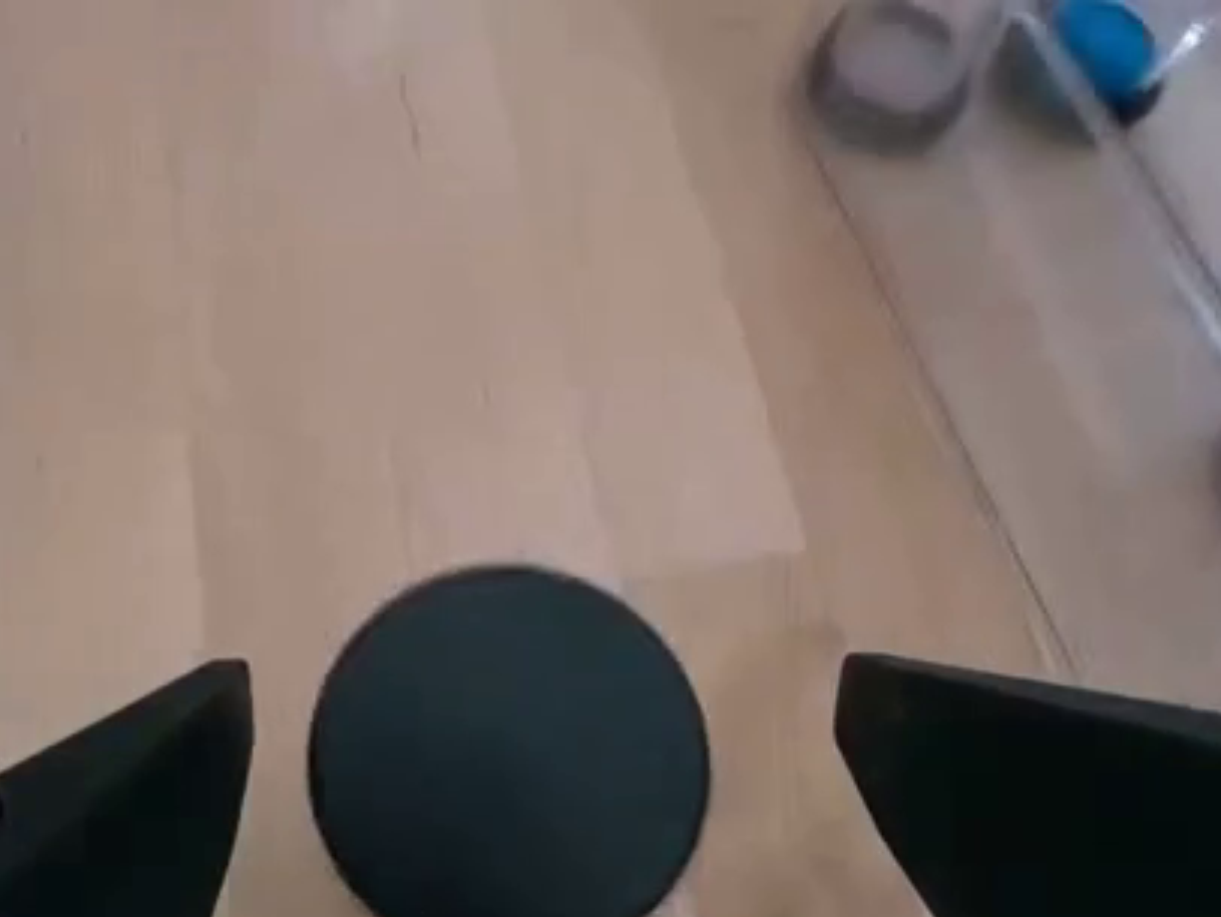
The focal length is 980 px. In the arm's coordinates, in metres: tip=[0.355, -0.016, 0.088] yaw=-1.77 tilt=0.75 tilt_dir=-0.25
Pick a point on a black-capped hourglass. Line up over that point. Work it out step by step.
Black-capped hourglass: pixel (509, 765)
Spot straight below the gripper: (556, 710)
Error right in the image ≈ -0.006 m
Error up in the image ≈ -0.006 m
Image right, in the arm's axes = (cos(yaw), sin(yaw)) = (cos(-1.77), sin(-1.77)) = (-0.198, -0.980)
Image up, in the arm's axes = (-sin(yaw), cos(yaw)) = (0.980, -0.198)
Move = error right · image right + error up · image up = -0.006 · (-0.198, -0.980) + (-0.006) · (0.980, -0.198) = (-0.005, 0.007) m
Goal = tip + move = (0.355, -0.016) + (-0.005, 0.007) = (0.350, -0.009) m
Distance to move = √((-0.005)² + 0.007²) = 0.009 m
Already lined up (within 0.02 m)? 0.009 < 0.02, so yes
